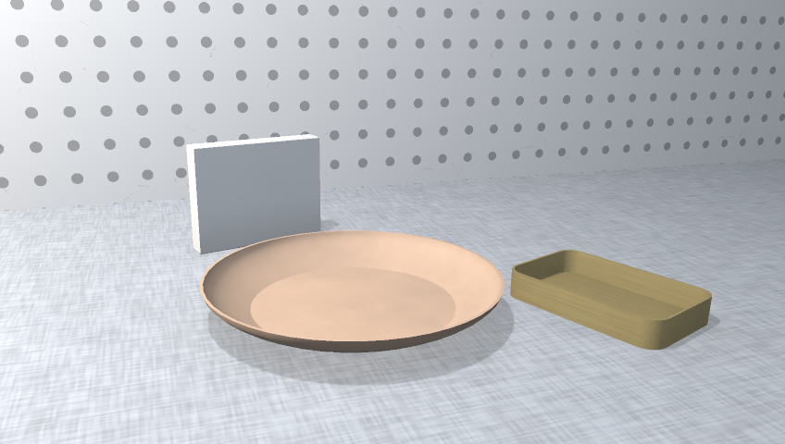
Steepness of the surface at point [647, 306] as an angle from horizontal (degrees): 0°
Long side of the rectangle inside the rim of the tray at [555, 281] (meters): 0.108 m
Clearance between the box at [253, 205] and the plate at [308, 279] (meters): 0.060 m
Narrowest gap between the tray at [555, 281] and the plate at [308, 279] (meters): 0.016 m
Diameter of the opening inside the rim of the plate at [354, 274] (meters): 0.181 m
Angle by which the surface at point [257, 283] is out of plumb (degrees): 66°
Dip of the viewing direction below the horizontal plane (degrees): 16°
